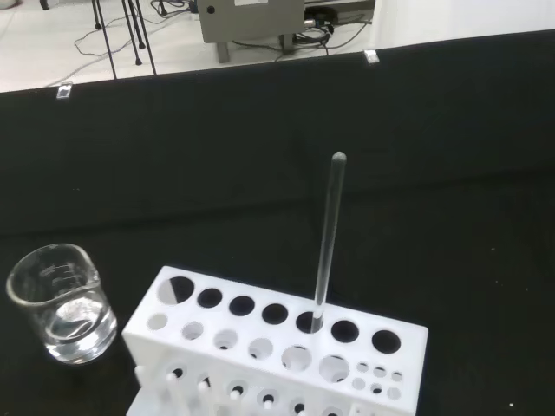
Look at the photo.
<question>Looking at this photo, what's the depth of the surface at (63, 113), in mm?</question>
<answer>812 mm</answer>
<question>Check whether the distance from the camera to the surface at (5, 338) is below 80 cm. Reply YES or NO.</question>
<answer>YES</answer>
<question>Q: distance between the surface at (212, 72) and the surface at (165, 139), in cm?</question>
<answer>18.8 cm</answer>
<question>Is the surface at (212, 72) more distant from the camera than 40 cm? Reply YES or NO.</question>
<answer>YES</answer>
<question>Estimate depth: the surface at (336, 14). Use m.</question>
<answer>2.670 m</answer>
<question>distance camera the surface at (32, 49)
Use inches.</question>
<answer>100.5 in</answer>
